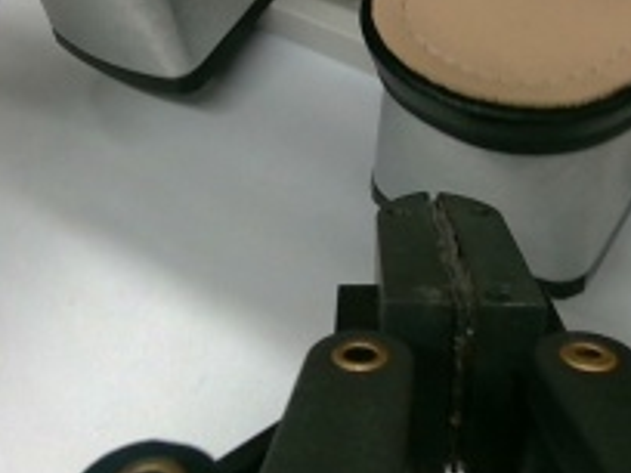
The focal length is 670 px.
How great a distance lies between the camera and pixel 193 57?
17.2 centimetres

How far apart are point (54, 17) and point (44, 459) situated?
107 millimetres

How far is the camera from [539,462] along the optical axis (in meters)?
0.070

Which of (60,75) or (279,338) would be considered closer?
(279,338)

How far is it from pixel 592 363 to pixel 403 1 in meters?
0.075

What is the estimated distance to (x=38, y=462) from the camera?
152 millimetres

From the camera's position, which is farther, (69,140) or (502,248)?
(69,140)

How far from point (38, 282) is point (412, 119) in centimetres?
10.8

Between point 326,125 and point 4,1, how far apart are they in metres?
0.125

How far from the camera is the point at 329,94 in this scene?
18.2 cm

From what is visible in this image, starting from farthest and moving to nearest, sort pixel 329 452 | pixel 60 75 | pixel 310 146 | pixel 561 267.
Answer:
pixel 60 75
pixel 310 146
pixel 561 267
pixel 329 452

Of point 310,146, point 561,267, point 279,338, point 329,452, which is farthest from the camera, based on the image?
point 310,146

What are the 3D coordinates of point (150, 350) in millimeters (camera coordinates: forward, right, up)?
(159, -37, -26)

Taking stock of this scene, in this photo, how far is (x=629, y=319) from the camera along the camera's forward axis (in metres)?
0.139

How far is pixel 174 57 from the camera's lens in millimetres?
169

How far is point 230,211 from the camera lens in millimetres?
171

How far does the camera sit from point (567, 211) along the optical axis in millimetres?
119

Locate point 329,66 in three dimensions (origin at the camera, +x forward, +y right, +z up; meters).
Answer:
(0.187, 0.004, 0.048)

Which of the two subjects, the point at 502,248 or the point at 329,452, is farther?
the point at 502,248

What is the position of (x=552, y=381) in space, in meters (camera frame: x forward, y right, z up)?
(0.064, 0.023, -0.014)

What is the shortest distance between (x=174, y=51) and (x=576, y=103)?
10.5 cm

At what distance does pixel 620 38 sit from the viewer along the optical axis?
10.4cm
